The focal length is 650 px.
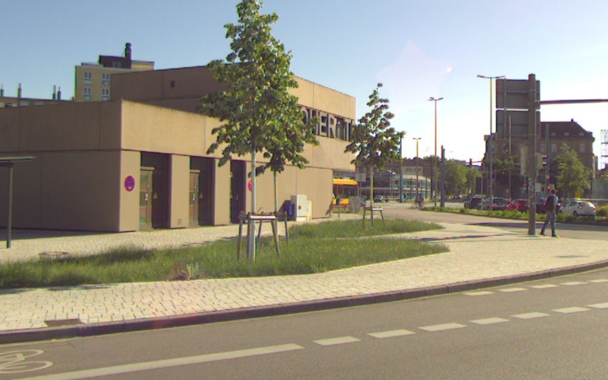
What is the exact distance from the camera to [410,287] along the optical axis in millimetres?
9726

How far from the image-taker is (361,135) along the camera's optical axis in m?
25.8

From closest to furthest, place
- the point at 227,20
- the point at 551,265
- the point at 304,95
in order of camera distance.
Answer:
the point at 551,265
the point at 227,20
the point at 304,95

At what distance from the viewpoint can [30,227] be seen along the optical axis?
23851mm

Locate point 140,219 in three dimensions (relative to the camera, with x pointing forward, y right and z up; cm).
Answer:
(2498, -613, -104)

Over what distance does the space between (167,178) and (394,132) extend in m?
9.26

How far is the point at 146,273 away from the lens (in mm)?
11791

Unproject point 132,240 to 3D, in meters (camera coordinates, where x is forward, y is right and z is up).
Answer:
(18.43, -4.77, -1.34)

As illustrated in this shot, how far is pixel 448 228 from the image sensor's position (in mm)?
25088

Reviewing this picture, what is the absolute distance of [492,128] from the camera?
2614 centimetres

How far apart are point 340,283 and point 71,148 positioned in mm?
17307

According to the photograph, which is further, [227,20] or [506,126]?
[506,126]

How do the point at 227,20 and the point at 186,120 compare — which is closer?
the point at 227,20

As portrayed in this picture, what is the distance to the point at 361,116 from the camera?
26499 mm

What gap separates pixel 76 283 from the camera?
1057 centimetres

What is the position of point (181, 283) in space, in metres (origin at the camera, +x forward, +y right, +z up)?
(10.20, -1.89, -1.39)

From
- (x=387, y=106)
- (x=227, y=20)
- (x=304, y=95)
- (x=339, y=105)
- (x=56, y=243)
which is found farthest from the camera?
(x=339, y=105)

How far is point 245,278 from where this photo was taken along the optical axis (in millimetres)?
10959

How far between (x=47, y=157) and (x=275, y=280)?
1725 cm

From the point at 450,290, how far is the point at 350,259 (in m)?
4.16

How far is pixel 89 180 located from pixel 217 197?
6429 mm

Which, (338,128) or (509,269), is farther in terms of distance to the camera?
(338,128)

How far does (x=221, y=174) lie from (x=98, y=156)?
6.68 metres
